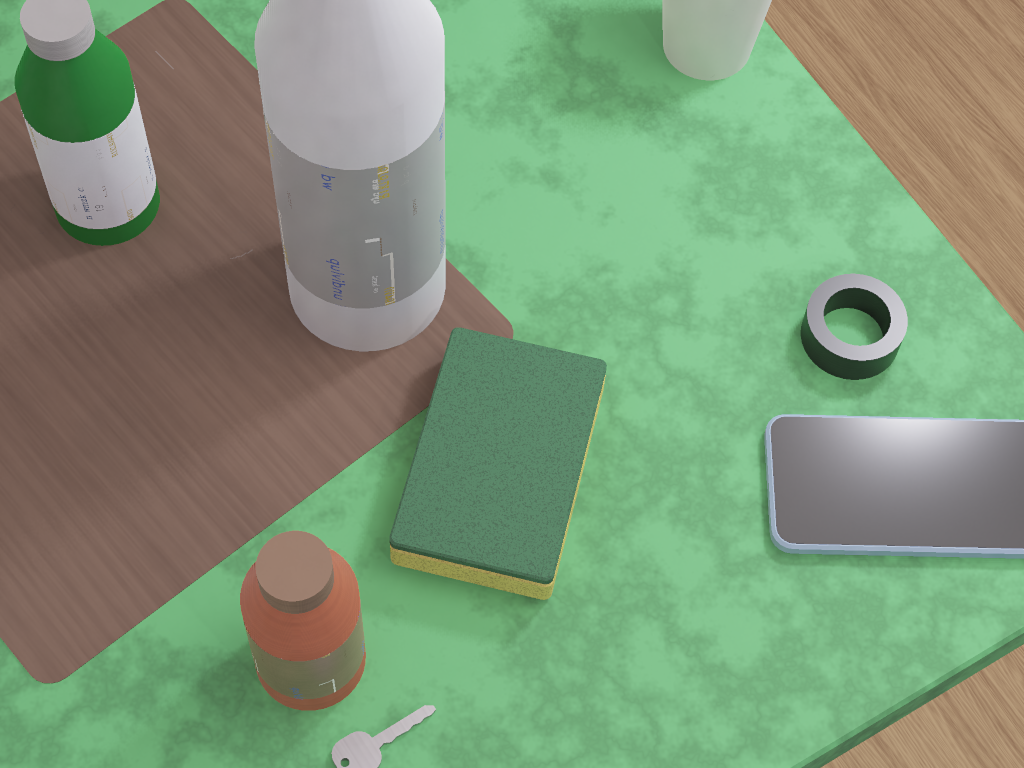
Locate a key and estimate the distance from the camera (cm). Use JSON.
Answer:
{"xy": [370, 747], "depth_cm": 82.0}

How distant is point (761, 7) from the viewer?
0.950 meters

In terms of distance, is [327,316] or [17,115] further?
[17,115]

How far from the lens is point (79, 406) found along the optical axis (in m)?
0.897

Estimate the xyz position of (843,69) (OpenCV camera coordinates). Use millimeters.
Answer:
(348, -330, 2021)

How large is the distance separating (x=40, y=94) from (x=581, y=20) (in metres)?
0.304

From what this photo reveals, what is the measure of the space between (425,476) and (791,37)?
129.5 cm

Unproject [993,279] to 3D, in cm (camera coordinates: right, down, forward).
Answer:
(47.6, -10.3, 190.1)

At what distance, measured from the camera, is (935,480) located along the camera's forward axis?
2.895 feet

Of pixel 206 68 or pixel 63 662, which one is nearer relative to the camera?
pixel 63 662

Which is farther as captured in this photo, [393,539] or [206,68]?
[206,68]

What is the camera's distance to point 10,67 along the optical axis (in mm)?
990

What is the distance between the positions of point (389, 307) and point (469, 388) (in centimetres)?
5.3

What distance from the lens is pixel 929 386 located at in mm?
916

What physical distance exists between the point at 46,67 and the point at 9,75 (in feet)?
0.534

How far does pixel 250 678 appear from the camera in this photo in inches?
32.93

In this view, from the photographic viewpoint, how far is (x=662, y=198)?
0.963 meters

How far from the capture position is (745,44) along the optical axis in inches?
38.46
